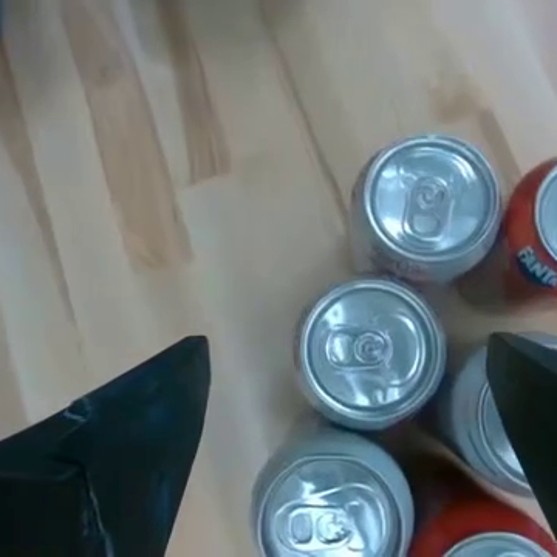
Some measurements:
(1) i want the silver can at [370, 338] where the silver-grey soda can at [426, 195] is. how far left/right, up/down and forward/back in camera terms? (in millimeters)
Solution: 23 mm right, 57 mm up, 8 mm forward
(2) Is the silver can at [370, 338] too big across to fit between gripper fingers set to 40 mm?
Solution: yes
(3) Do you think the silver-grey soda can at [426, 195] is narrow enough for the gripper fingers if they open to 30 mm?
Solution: no
